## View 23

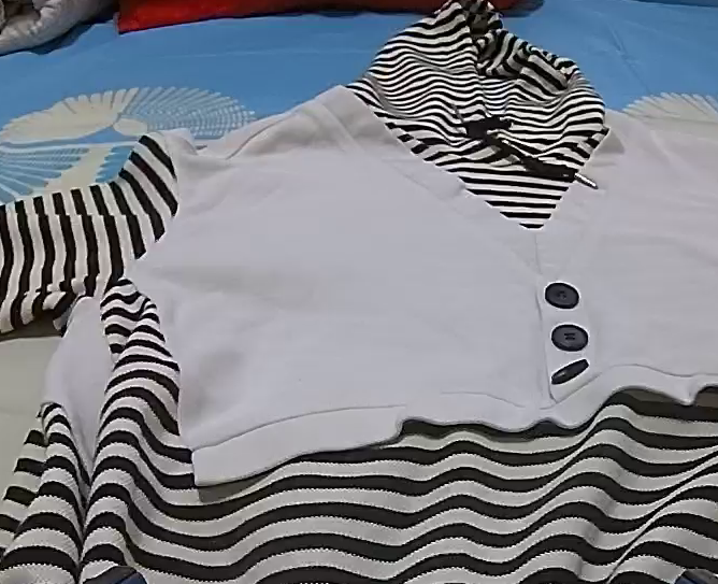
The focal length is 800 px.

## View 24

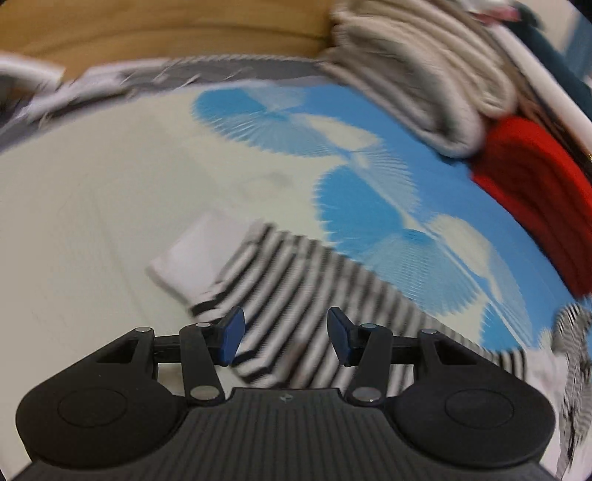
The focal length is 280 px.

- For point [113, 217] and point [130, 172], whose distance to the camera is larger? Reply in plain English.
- In this photo, of point [113, 217] and point [130, 172], the more distant one is point [130, 172].
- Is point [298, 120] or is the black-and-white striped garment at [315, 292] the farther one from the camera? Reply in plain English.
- Given point [298, 120] and the black-and-white striped garment at [315, 292], the farther one from the lens is point [298, 120].
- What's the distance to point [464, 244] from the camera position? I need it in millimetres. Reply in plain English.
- From the lens, point [464, 244] is about 330 millimeters away.
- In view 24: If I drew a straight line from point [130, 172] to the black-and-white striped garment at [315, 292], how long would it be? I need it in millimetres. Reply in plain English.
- From point [130, 172] to the black-and-white striped garment at [315, 292] it is 218 millimeters.
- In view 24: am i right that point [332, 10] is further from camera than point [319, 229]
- Yes.
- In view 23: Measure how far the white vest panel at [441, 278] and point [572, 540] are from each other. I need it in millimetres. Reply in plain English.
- Going straight from the white vest panel at [441, 278] to point [572, 540] covers 212 millimeters.
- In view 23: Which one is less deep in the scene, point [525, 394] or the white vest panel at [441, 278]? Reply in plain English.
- Of the white vest panel at [441, 278] and point [525, 394], the one nearer the lens is point [525, 394].
